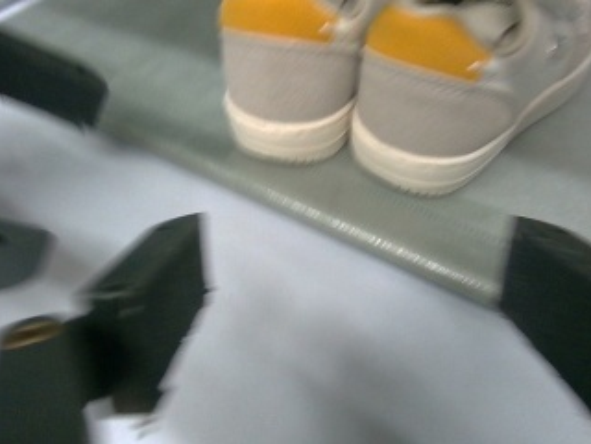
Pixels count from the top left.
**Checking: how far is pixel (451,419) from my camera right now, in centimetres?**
The camera is 11.6 cm from pixel (451,419).

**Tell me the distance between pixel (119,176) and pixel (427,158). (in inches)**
Just about 5.4 in.

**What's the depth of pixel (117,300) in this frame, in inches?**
About 2.5 in.

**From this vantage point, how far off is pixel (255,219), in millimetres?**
Depth: 167 mm.

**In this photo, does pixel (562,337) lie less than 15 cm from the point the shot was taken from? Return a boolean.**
True

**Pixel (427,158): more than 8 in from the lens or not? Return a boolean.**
False

